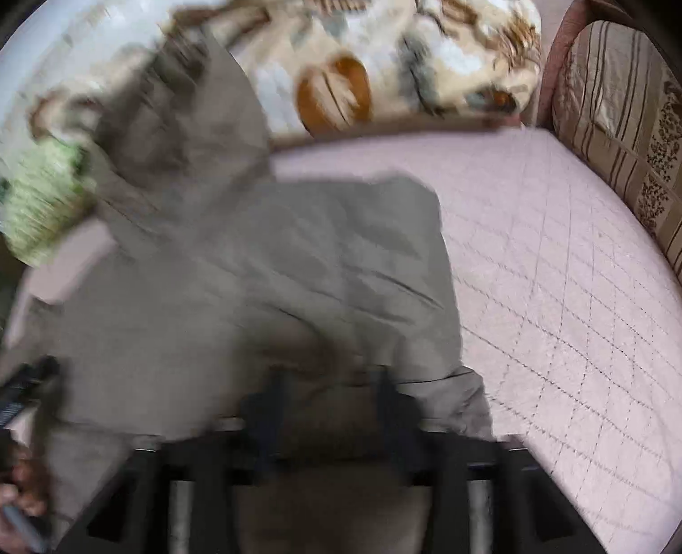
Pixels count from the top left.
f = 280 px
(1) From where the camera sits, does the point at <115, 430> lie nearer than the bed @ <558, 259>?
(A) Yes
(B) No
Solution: A
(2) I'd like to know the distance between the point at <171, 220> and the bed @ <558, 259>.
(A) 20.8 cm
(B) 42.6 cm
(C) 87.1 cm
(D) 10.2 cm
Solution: B
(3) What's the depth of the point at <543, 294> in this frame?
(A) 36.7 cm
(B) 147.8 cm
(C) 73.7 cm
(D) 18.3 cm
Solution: D
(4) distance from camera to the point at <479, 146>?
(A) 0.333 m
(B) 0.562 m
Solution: A
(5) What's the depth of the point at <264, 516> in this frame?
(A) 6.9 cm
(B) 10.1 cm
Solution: B
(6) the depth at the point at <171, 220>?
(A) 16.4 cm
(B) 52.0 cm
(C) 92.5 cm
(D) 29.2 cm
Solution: D
